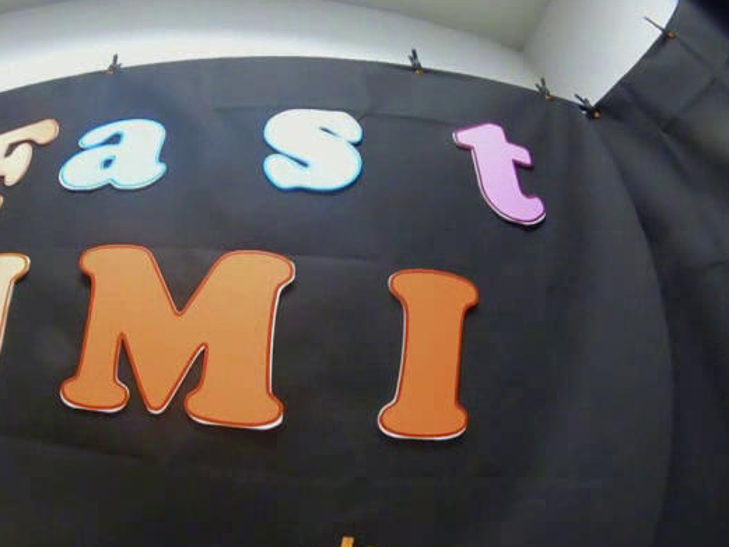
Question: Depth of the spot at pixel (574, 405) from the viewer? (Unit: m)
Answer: 0.712

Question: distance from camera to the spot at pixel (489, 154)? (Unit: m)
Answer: 0.958

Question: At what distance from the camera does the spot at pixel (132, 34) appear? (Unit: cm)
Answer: 111.6

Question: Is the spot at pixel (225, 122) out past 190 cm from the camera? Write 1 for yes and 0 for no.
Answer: 0

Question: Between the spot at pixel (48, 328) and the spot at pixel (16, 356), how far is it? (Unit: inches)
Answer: 3.3

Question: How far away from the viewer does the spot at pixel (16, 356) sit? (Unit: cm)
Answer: 57.7

